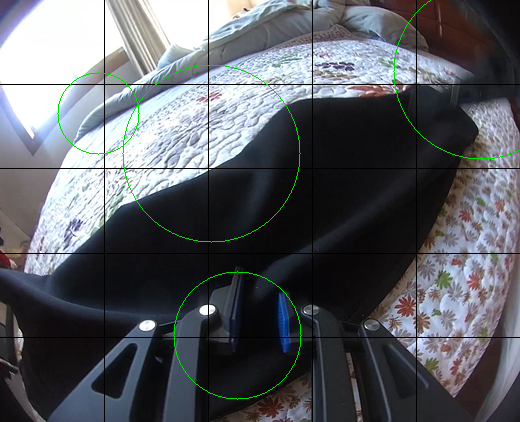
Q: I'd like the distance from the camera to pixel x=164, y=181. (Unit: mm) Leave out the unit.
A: 208
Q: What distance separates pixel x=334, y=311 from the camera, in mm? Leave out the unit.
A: 98
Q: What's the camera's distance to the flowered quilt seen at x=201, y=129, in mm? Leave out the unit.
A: 252
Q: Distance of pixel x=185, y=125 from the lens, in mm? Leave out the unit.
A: 282
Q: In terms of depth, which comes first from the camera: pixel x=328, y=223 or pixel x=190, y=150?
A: pixel x=328, y=223
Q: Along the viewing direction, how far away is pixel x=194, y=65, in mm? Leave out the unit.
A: 633
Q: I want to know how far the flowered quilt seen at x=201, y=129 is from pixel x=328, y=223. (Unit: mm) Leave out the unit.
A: 224
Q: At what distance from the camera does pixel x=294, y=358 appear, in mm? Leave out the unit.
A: 86
